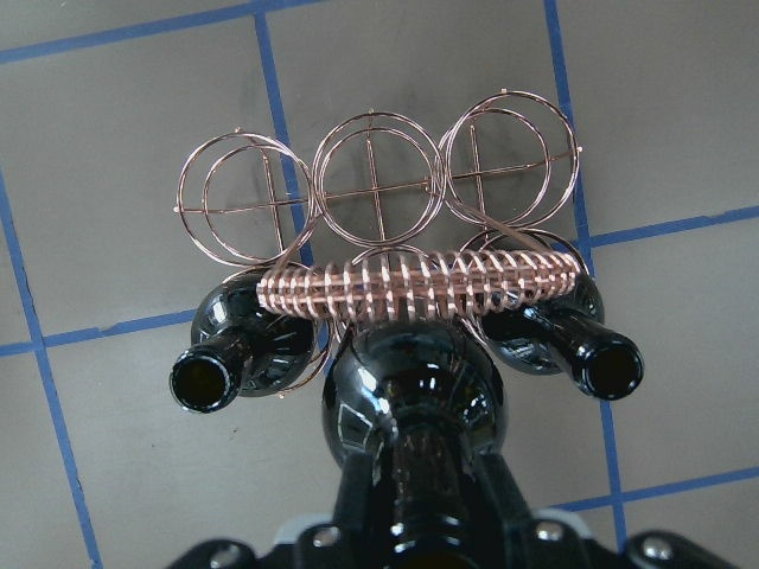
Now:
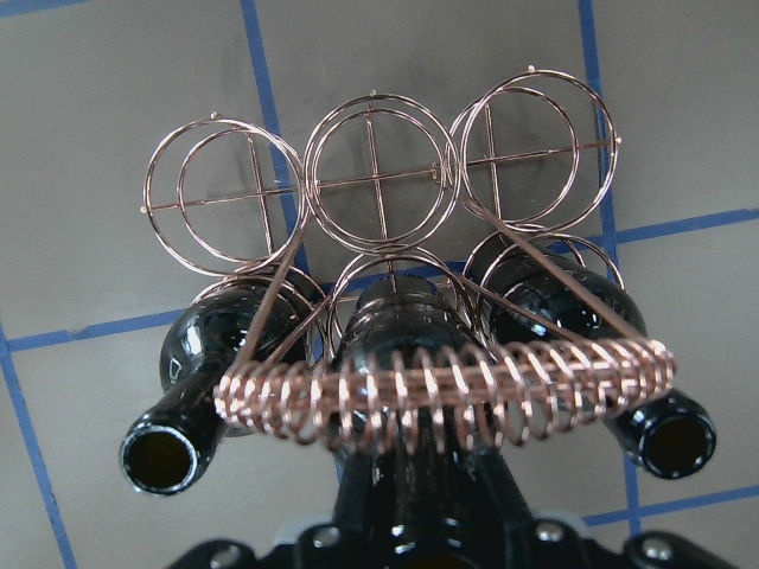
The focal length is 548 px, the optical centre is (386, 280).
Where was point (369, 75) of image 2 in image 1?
[369, 101]
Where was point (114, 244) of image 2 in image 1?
[143, 250]
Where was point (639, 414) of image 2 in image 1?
[581, 349]
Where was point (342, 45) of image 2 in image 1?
[345, 76]
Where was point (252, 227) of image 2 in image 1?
[265, 234]
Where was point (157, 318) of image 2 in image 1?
[178, 316]
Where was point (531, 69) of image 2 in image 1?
[504, 90]
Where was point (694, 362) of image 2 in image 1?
[665, 355]
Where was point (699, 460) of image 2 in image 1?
[632, 383]
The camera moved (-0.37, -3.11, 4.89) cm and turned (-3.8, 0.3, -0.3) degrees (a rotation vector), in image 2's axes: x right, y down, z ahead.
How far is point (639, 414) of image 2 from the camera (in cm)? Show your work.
Same point in image 1: (581, 349)
Lens distortion: small
Corrected for the turn = (581, 349) rotated by (3.8, -0.3, 0.3) degrees = (576, 313)
Parallax in y = 313 − 414 = -101 px
Pixels from centre = 313 − 280 = 33 px
Depth = (focal length × move down − pixels from centre × move ahead) / parallax = (548 × (-3.11) − 33 × 4.89) / (-101) = (-1704.28 − 161.37) / (-101) = -1865.65 / (-101) = 18.5 cm
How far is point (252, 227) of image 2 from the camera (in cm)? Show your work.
Same point in image 1: (265, 234)
Lens distortion: small
Corrected for the turn = (265, 234) rotated by (3.8, -0.3, 0.3) degrees = (261, 196)
Parallax in y = 196 − 227 = -31 px
Pixels from centre = 196 − 280 = -84 px
Depth = (focal length × move down − pixels from centre × move ahead) / parallax = (548 × (-3.11) − (-84) × 4.89) / (-31) = (-1704.28 − (-410.76)) / (-31) = -1293.52 / (-31) = 41.7 cm
